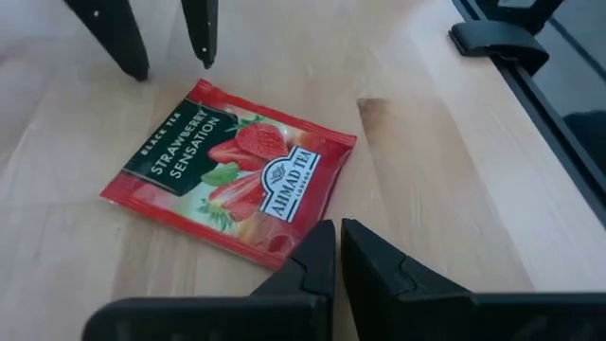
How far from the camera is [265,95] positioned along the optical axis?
164 mm

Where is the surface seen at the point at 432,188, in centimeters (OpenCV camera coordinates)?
(6.2, 0.7, 14.9)

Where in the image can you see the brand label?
[291,184]

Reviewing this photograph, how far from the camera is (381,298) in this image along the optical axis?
66mm

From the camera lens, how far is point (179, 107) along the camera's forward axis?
0.475 feet

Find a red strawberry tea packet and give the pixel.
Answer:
[226, 175]

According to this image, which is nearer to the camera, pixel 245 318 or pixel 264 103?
pixel 245 318

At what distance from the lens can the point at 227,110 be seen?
149 mm

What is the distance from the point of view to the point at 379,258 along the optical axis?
0.243ft

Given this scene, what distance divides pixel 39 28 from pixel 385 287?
0.204 metres

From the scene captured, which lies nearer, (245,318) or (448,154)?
(245,318)

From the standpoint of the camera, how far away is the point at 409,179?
0.491 ft

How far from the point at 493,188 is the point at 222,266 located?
0.440ft

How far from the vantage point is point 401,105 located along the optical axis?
17.7 centimetres

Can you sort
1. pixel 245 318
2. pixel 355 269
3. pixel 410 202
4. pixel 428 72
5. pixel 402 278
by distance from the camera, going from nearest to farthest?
pixel 245 318 < pixel 402 278 < pixel 355 269 < pixel 410 202 < pixel 428 72

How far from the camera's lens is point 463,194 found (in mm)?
149

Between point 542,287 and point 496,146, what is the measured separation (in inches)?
2.95

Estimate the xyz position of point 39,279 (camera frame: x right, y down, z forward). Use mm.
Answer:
(-96, 38, 109)

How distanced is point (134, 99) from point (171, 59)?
3.2 centimetres
